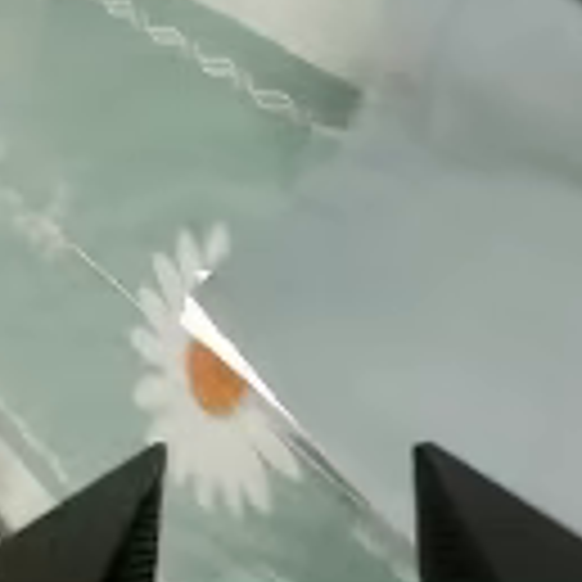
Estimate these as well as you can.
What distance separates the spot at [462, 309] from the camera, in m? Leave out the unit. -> 0.338
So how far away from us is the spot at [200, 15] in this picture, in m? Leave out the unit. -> 0.430
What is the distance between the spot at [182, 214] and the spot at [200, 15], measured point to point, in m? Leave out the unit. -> 0.087
